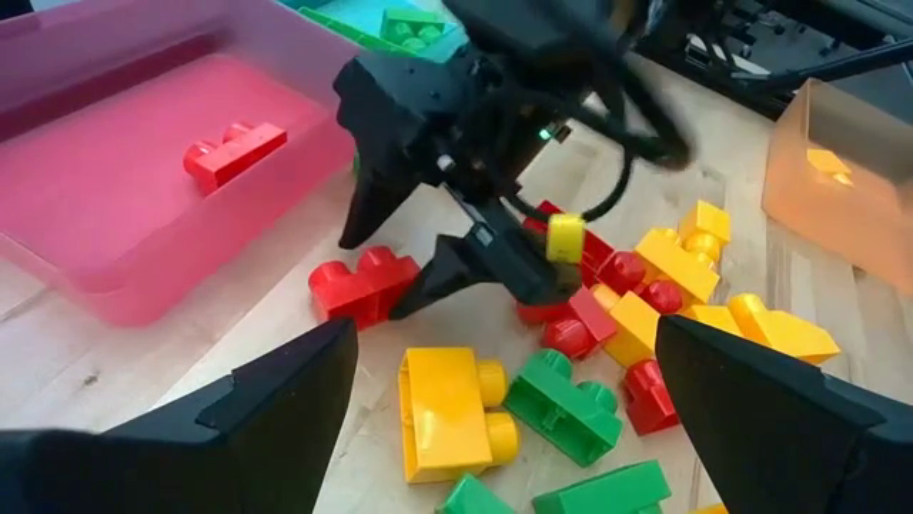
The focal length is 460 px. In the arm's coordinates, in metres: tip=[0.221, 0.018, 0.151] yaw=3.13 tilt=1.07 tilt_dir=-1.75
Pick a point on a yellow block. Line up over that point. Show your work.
Yellow block: at (461, 440)
Where the gripper would land: (387, 505)
Offset right in the picture ≈ 0.031 m
Offset up in the picture ≈ 0.025 m
Picture right, in the arm's axes = (cos(yaw), sin(yaw)) = (cos(3.13), sin(3.13)) = (-1.000, 0.012)
Picture up, in the arm's axes = (-sin(yaw), cos(yaw)) = (-0.012, -1.000)
Move = offset right · picture right + offset up · picture up = 0.031 · (-1.000, 0.012) + 0.025 · (-0.012, -1.000) = (-0.031, -0.025) m
Target = tip + move = (0.221, 0.018) + (-0.031, -0.025) = (0.190, -0.007) m
Distance to move = √((-0.031)² + (-0.025)²) = 0.040 m
Lined up before moving (within 0.02 m)? 0.040 ≥ 0.02, so no
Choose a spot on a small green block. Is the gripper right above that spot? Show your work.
Small green block: at (568, 413)
Where the gripper would land: (387, 505)
Offset right in the picture ≈ 0.091 m
Offset up in the picture ≈ 0.045 m
Picture right, in the arm's axes = (cos(yaw), sin(yaw)) = (cos(3.13), sin(3.13)) = (-1.000, 0.012)
Picture up, in the arm's axes = (-sin(yaw), cos(yaw)) = (-0.012, -1.000)
Move = offset right · picture right + offset up · picture up = 0.091 · (-1.000, 0.012) + 0.045 · (-0.012, -1.000) = (-0.092, -0.044) m
Target = tip + move = (0.221, 0.018) + (-0.092, -0.044) = (0.129, -0.026) m
Distance to move = √((-0.092)² + (-0.044)²) = 0.102 m
Lined up (within 0.02 m)? 0.102 ≥ 0.02, so no
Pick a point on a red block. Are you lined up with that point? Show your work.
Red block: at (651, 413)
Where the gripper would land: (387, 505)
Offset right in the picture ≈ 0.154 m
Offset up in the picture ≈ 0.055 m
Picture right, in the arm's axes = (cos(yaw), sin(yaw)) = (cos(3.13), sin(3.13)) = (-1.000, 0.012)
Picture up, in the arm's axes = (-sin(yaw), cos(yaw)) = (-0.012, -1.000)
Move = offset right · picture right + offset up · picture up = 0.154 · (-1.000, 0.012) + 0.055 · (-0.012, -1.000) = (-0.155, -0.053) m
Target = tip + move = (0.221, 0.018) + (-0.155, -0.053) = (0.066, -0.035) m
Distance to move = √((-0.155)² + (-0.053)²) = 0.164 m
Lined up (within 0.02 m)? 0.164 ≥ 0.02, so no
